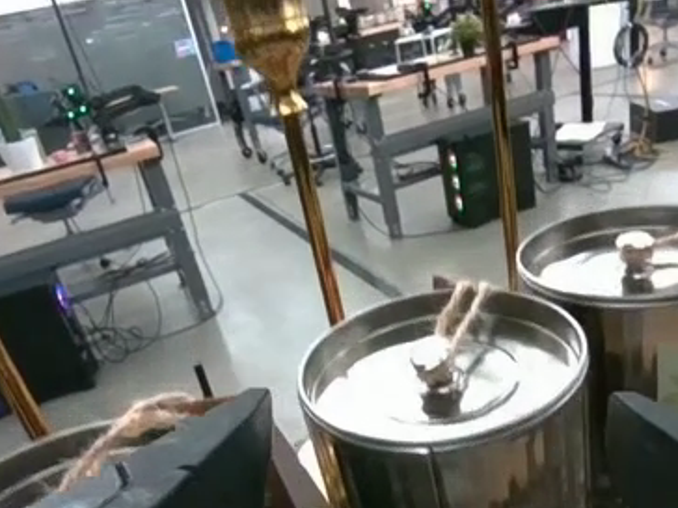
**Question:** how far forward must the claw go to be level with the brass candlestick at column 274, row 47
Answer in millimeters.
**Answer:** Measured along the approach axis, the fingertips are short of the brass candlestick at column 274, row 47 by 93 mm.

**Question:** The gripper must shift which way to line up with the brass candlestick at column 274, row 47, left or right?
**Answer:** With respect to the fingers, the brass candlestick at column 274, row 47 is located on the left.

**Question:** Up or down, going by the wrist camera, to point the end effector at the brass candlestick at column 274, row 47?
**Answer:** In the wrist camera image, pointing straight at the brass candlestick at column 274, row 47 requires the gripper to move up.

